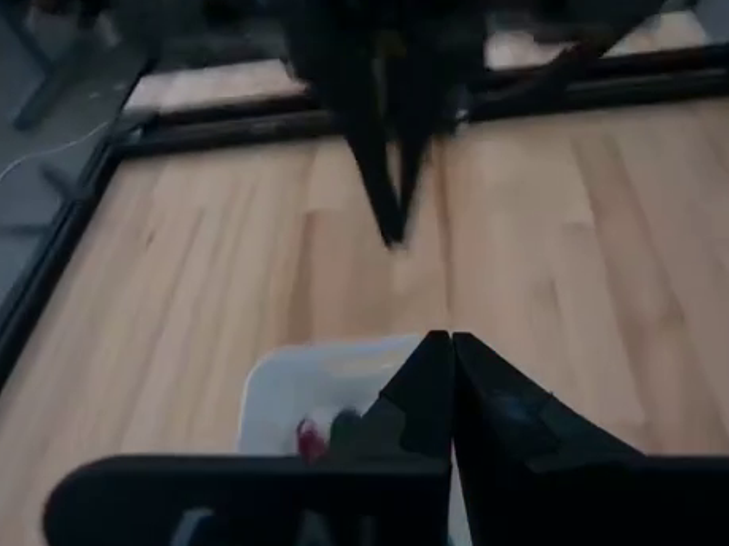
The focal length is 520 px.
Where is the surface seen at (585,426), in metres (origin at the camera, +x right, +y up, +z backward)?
(0.029, -0.020, -0.065)

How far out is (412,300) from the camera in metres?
0.448

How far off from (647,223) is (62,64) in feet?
11.051

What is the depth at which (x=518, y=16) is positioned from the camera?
0.169 metres

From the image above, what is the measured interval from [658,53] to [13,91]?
3319 mm

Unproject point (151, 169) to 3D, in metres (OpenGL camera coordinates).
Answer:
(-0.253, 0.125, -0.640)

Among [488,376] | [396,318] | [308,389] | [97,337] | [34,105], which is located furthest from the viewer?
[34,105]

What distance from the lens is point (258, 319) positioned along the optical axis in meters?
0.467

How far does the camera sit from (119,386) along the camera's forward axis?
450mm

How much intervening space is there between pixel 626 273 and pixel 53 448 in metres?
0.489

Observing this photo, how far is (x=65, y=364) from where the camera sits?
0.477 meters

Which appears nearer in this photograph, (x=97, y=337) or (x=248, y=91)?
(x=97, y=337)

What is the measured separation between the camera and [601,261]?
1.426ft

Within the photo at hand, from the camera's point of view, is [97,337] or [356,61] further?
[97,337]

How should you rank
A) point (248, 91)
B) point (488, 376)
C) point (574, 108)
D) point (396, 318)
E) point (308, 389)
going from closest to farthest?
point (488, 376)
point (308, 389)
point (396, 318)
point (574, 108)
point (248, 91)

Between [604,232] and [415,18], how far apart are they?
0.350 metres

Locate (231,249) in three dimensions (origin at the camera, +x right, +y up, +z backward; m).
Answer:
(-0.132, 0.023, -0.529)

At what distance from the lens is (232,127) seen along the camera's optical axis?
63.9cm

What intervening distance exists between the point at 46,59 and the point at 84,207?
284.0cm

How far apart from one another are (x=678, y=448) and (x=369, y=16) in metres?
0.336

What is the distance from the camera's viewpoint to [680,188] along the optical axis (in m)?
0.466

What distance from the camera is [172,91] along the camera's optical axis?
2.383 ft
